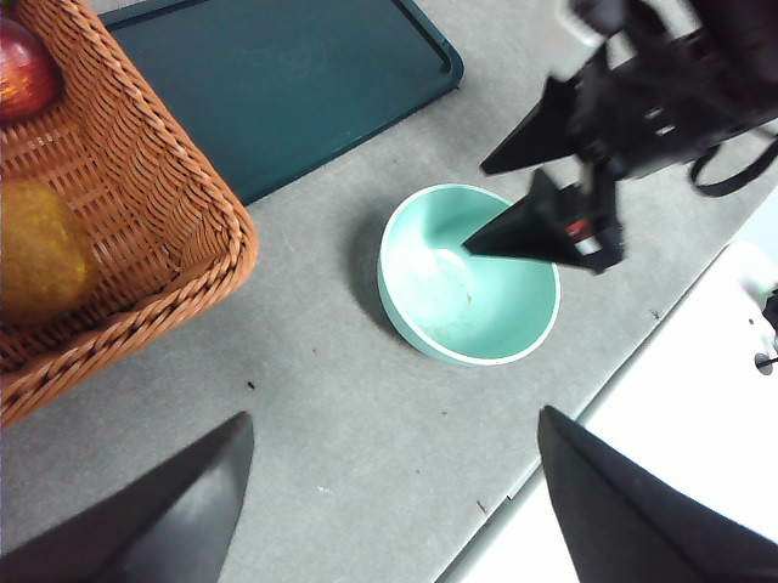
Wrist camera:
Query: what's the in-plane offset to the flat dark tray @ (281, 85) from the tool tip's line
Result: left 86 mm; up 71 mm
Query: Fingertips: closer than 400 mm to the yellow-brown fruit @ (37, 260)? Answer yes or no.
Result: yes
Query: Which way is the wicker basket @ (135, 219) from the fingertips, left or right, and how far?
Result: left 156 mm
